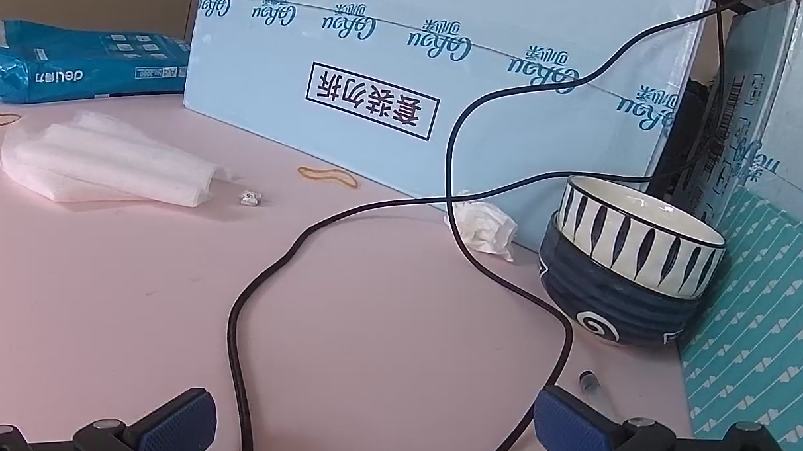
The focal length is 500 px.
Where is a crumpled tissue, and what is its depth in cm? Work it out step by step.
Pixel: (486, 228)
Edges: (455, 221), (514, 236)
Span in the image = √((514 − 455)² + (236 − 221)²) = 61 px
Actual span ≈ 4.1 cm
Depth = focal length × actual span ÷ span in the image = 500 × 4.1 ÷ 61 = 33.6 cm
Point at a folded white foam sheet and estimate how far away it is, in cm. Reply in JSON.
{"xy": [112, 162], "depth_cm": 27.3}
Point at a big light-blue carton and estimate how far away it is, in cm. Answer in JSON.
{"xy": [443, 53], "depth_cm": 34.4}
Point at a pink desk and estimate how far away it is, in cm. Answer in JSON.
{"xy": [46, 297], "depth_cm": 18.2}
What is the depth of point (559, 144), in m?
0.323
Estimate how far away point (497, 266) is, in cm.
32.0
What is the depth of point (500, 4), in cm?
30.9
